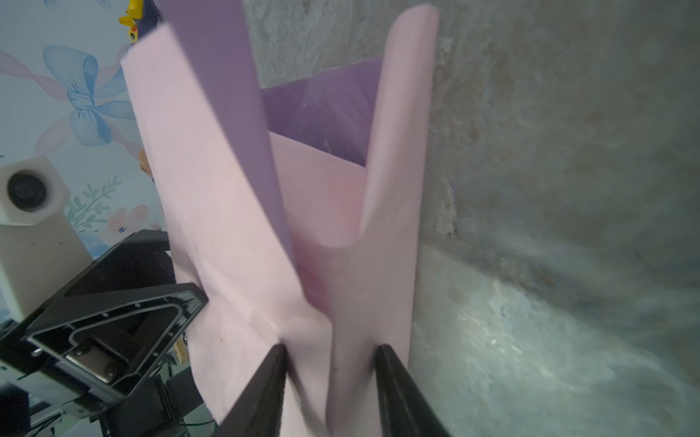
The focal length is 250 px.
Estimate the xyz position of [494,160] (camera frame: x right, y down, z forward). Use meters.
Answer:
(0.065, -0.022, 0.097)

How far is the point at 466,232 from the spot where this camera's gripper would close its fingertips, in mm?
77

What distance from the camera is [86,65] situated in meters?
0.40

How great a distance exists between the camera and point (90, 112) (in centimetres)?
42.6

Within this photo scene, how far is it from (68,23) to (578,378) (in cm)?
66.2

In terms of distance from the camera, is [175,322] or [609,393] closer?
[609,393]

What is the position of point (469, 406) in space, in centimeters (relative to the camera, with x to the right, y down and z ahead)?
(7.0, 8.9, 12.4)

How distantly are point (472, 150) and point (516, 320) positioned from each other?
0.07 meters

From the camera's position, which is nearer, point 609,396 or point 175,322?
point 609,396

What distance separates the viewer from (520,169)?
0.302ft

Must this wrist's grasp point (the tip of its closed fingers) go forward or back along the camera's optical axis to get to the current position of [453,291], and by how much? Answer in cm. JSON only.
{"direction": "forward", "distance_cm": 2.4}

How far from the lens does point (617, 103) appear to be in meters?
0.07

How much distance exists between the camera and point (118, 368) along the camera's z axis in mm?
146

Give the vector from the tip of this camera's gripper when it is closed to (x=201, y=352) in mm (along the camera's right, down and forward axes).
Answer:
(-85, 32, 68)

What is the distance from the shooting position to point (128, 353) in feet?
0.49

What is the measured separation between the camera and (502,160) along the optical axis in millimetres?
95

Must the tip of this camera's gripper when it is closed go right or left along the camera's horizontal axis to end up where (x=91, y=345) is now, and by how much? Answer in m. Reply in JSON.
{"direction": "left", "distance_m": 0.136}

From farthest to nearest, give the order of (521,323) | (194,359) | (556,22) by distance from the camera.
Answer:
1. (194,359)
2. (521,323)
3. (556,22)

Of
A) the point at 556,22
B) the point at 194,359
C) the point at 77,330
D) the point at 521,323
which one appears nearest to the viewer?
the point at 556,22

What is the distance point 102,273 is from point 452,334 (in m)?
0.22

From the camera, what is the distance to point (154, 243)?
0.18 m

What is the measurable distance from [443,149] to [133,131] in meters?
0.58

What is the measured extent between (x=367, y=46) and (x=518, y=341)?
0.14m

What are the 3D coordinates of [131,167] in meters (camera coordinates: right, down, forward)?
(-0.403, -0.097, 0.496)

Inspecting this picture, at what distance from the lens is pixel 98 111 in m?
0.43

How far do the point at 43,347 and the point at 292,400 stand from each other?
0.14 meters

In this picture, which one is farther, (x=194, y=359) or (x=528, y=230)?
(x=194, y=359)
